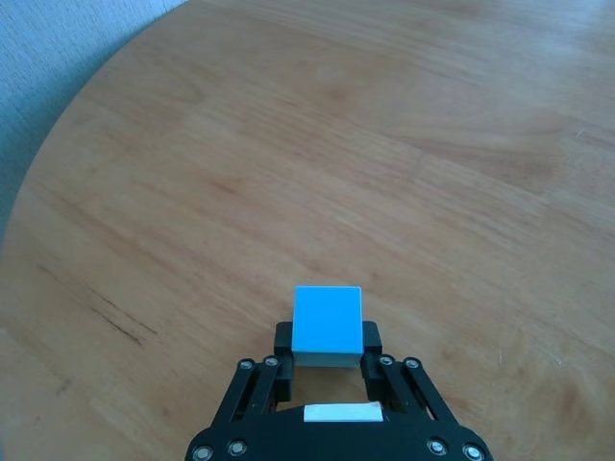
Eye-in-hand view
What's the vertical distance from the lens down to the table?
It's 7.6 inches up.
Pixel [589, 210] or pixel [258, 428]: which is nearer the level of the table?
Pixel [589, 210] is lower.
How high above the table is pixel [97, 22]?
Its height is 0.7 inches.
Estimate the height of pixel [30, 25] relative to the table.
It's 1.5 inches up.
